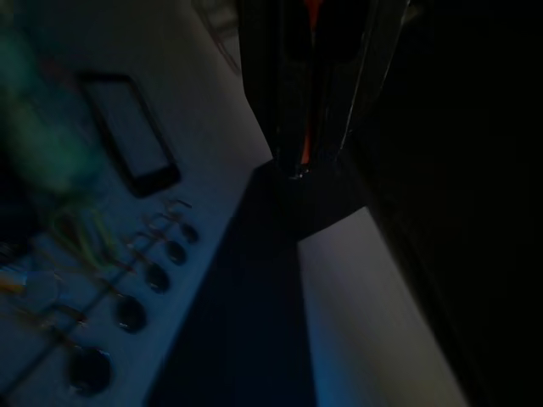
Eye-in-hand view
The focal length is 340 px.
- So how far away from us is the spot at pixel 261,100 in this picture in millimetres? No need to be exact.
= 77
- Report the point-to-point distance between the spot at pixel 361,104 and the spot at pixel 261,100. Answer in millimetres. No need to be exact.
= 23
- What distance is there between the spot at pixel 264,23 and the spot at pixel 331,107 in millimetres? No need to be exact.
= 22
- Tell me if the spot at pixel 243,52 is nearer to the camera than 200 mm.
= Yes
- How long would a straight line from the spot at pixel 253,51 to the spot at pixel 373,40 be in millimetres? No need to be exact.
= 24
- How far away from the viewer does the spot at pixel 264,23 sit in millimetres? No need to be exact.
= 64
- What distance separates the spot at pixel 373,40 from the camera in millimetres? No need to be exact.
= 64
- distance camera the spot at pixel 361,104
Answer in millimetres. No need to be exact.
= 75
